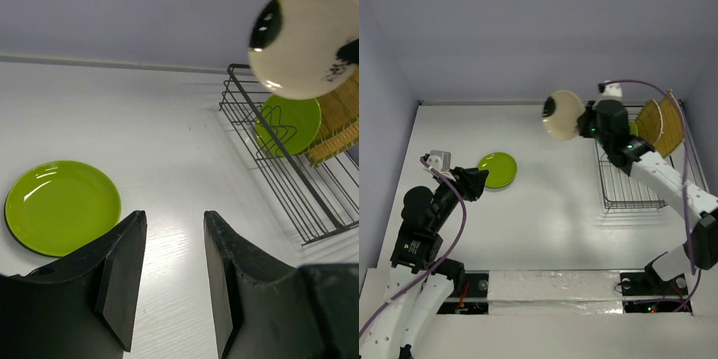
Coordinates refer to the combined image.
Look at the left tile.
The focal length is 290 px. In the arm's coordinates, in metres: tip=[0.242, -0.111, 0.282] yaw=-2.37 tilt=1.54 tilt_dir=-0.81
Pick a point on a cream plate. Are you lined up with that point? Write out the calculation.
Cream plate: at (308, 45)
Spot straight below the gripper: (103, 325)
Offset right in the image ≈ 0.187 m
Offset up in the image ≈ 0.308 m
Image right, in the arm's axes = (cos(yaw), sin(yaw)) = (cos(-2.37), sin(-2.37)) = (-0.717, -0.697)
Image up, in the arm's axes = (-sin(yaw), cos(yaw)) = (0.697, -0.717)
Move = offset right * image right + offset up * image up = 0.187 * (-0.717, -0.697) + 0.308 * (0.697, -0.717) = (0.081, -0.351) m
Target = tip + move = (0.242, -0.111) + (0.081, -0.351) = (0.323, -0.462) m
Distance to move = sqrt(0.081^2 + (-0.351)^2) = 0.360 m
Lined up (within 0.02 m)? 0.360 >= 0.02, so no
